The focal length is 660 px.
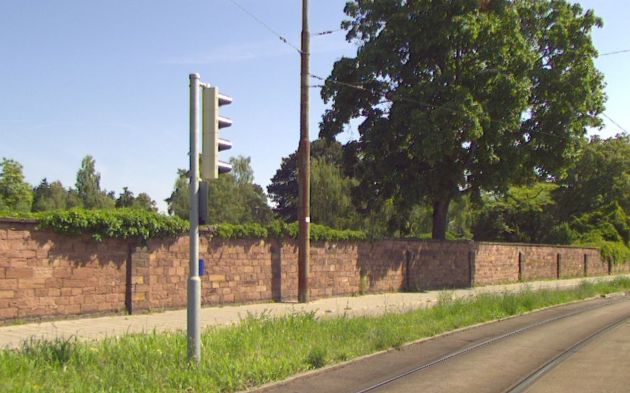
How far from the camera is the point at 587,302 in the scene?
72.1 feet

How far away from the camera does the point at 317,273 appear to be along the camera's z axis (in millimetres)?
20793

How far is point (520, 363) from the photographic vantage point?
9442 millimetres

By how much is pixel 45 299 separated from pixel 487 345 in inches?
333

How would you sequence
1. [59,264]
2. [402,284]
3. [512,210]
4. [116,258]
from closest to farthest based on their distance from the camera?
[59,264], [116,258], [402,284], [512,210]

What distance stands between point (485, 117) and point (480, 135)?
1281 millimetres

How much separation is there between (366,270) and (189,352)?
51.3 ft

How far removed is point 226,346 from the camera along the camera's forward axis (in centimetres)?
896

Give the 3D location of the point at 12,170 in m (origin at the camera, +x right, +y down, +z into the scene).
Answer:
(-36.39, -3.06, 77.40)

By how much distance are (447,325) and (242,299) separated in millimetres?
6374

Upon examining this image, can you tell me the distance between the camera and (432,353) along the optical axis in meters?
10.4

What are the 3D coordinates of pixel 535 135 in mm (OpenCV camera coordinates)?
(9687, -2529, 30744)

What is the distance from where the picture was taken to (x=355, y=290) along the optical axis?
22.5 metres

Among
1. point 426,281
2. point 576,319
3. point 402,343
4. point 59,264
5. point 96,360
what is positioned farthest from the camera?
point 426,281

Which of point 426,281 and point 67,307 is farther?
point 426,281

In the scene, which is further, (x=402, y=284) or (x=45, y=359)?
(x=402, y=284)

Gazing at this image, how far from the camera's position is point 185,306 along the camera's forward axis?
16032 millimetres

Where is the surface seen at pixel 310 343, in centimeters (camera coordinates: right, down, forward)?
(-7, 210, 969)

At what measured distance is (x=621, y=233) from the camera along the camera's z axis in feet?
198

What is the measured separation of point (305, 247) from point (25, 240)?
9.45 metres

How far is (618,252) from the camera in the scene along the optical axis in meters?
55.2

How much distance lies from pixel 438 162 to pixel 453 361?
2045cm

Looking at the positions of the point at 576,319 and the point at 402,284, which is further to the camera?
the point at 402,284
